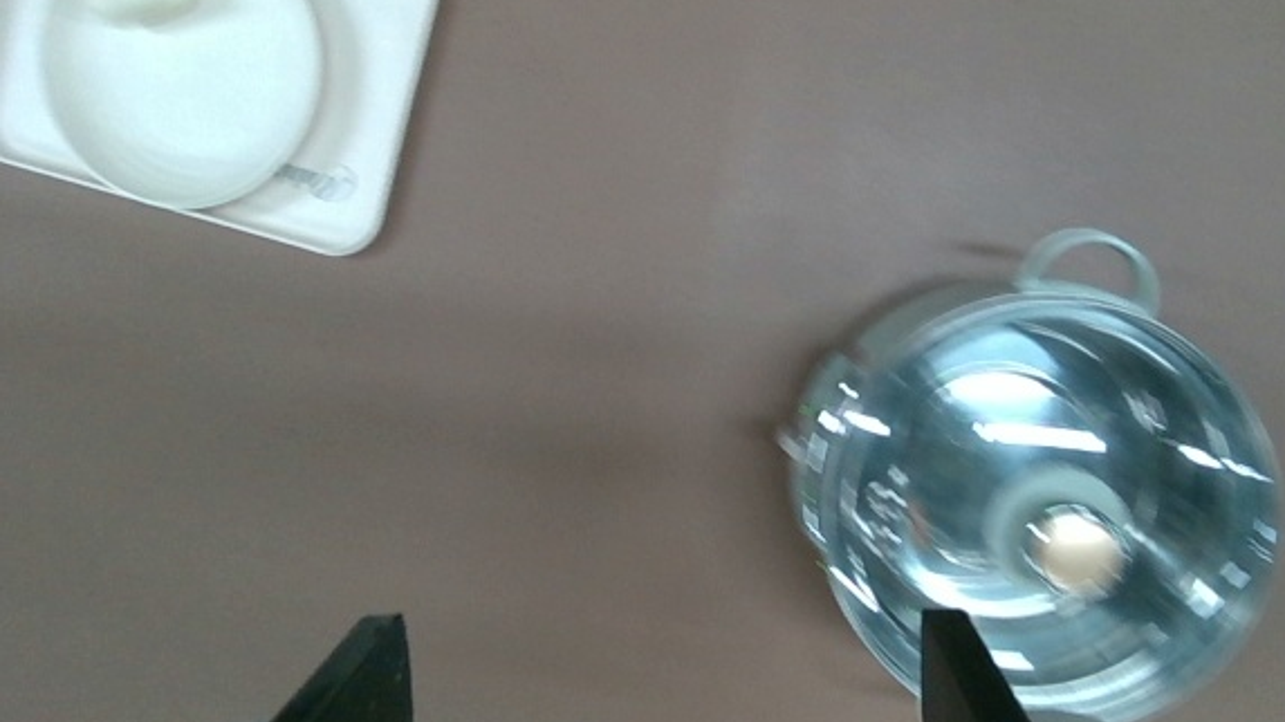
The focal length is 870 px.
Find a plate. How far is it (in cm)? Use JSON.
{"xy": [182, 36], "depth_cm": 60.3}
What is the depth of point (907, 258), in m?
0.59
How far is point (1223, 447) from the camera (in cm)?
47.4
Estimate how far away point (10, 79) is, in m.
0.61
